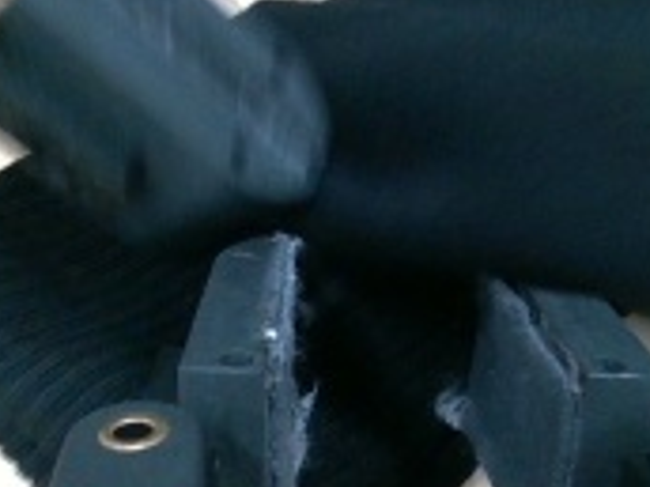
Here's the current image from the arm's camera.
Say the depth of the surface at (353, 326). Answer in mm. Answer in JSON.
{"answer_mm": 101}
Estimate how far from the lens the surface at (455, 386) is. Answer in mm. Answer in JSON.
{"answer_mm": 100}
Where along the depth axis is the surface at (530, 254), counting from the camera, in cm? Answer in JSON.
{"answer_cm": 8.7}
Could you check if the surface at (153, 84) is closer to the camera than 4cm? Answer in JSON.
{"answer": false}
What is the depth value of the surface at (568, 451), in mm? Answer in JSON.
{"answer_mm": 70}
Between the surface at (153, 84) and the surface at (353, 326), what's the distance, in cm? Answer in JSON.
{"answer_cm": 3.8}
